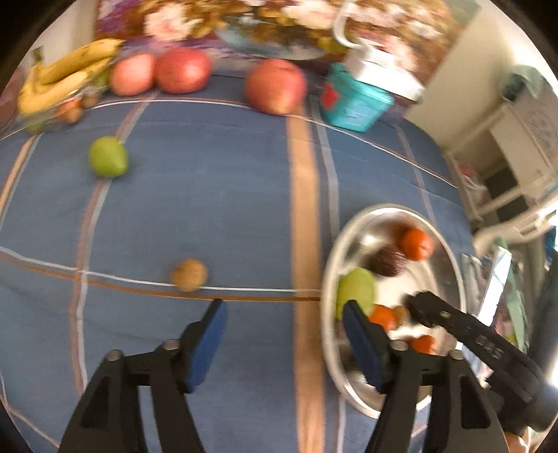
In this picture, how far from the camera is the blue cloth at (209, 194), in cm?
18.2 cm
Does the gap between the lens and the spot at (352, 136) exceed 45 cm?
No
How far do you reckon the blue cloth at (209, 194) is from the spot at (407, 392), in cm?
19.4 cm
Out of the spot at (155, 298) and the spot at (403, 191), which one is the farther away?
The spot at (403, 191)
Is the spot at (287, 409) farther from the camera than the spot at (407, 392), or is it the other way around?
The spot at (287, 409)
